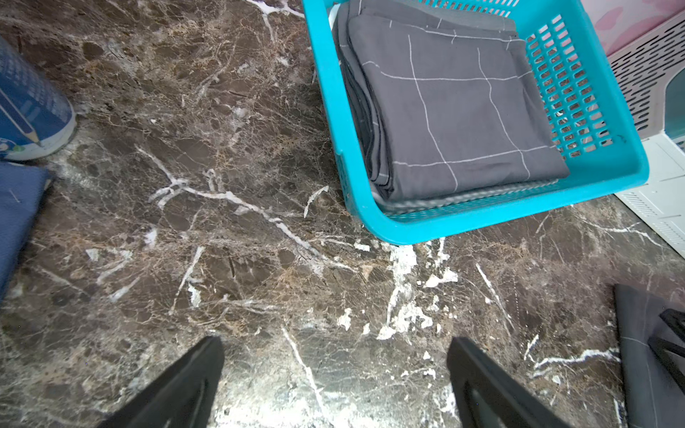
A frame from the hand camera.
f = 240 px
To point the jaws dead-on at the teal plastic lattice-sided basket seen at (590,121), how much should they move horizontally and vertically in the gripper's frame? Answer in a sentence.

Lining up the fingers on the teal plastic lattice-sided basket means moving them 28.9 centimeters right and 5.2 centimeters up.

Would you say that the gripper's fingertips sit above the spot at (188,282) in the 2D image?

No.

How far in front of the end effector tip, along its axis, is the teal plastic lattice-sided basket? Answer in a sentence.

The gripper's remaining advance to be level with the teal plastic lattice-sided basket is 22.3 centimeters.

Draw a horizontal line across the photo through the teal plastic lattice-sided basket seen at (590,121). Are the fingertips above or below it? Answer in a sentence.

The fingertips appear below the teal plastic lattice-sided basket seen at (590,121) in the photo.

